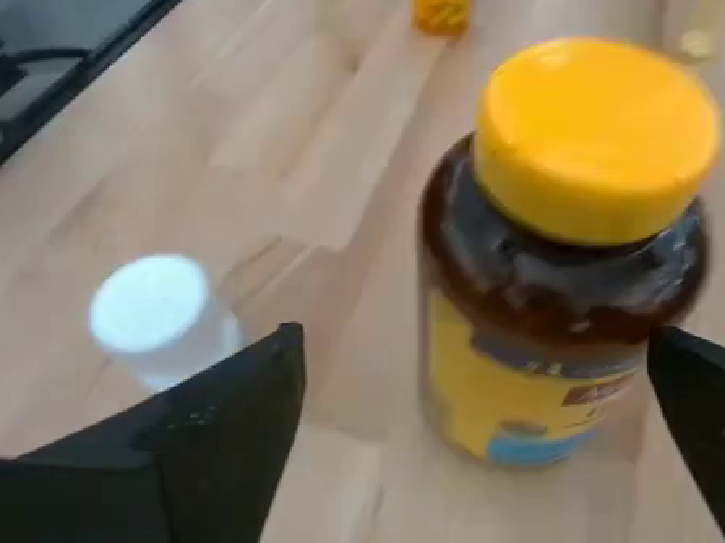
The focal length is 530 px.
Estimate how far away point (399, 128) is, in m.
0.299
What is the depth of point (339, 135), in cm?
29.5
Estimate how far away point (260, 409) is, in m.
0.083
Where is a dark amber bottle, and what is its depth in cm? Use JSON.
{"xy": [563, 250], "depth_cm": 10.7}
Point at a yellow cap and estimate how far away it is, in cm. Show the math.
Position in the image: (599, 120)
Edge pixels: (478, 121), (711, 163)
Size in pixels = √((711 - 478)² + (163 - 121)²) = 237 px
Actual size ≈ 4.4 cm
Distance from the camera = focal length × actual size / size in pixels = 530 × 4.4 / 237 = 9.8 cm
